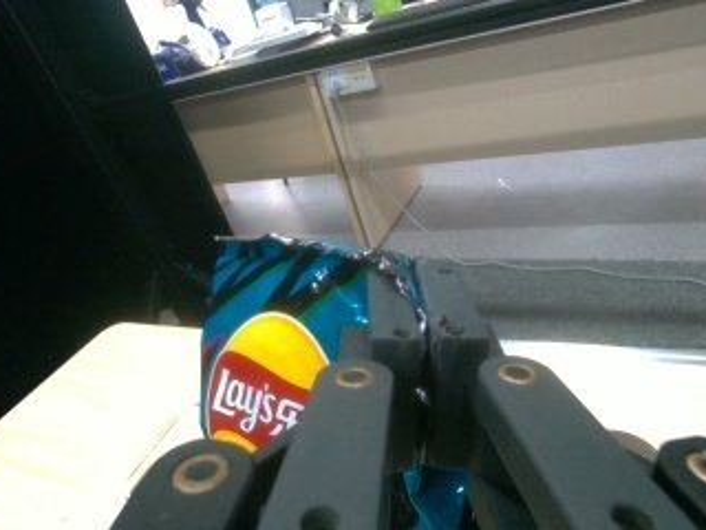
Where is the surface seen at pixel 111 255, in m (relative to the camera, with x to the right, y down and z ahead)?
(-0.688, -0.028, 1.382)

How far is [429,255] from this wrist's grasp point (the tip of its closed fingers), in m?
1.60

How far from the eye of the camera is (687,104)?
3.762 ft

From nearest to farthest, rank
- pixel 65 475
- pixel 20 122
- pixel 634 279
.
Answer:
pixel 65 475
pixel 20 122
pixel 634 279

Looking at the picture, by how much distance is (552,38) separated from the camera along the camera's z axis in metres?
1.17

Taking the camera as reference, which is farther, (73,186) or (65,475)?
(73,186)

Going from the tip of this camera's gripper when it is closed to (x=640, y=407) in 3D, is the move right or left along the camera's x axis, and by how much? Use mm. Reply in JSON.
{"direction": "right", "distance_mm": 167}

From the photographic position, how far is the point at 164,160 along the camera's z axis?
1.28 meters

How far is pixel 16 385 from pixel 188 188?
2.103ft

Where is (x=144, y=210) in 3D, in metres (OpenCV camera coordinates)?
(-0.588, -0.153, 1.370)

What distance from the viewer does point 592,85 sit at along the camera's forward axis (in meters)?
1.20

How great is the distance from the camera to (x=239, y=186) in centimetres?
281.2

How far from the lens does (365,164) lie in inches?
62.89

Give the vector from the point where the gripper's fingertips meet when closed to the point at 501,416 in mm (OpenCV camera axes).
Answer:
(8, 13, -49)

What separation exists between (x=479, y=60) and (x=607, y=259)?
691 mm

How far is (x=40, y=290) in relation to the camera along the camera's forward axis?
1232mm

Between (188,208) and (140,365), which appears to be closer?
(140,365)

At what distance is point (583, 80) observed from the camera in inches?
47.34

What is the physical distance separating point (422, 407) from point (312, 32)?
5.427 feet

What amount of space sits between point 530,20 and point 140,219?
1.10 meters

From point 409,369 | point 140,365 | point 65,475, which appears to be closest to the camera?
point 409,369

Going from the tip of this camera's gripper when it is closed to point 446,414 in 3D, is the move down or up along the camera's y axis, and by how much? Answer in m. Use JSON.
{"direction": "down", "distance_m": 0.019}

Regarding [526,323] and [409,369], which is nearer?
[409,369]

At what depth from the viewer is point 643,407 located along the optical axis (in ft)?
0.95

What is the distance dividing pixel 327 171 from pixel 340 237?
347 mm

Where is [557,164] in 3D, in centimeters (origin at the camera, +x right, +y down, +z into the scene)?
(85.1, -41.8, 197.3)

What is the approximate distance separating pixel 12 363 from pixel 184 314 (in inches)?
18.62
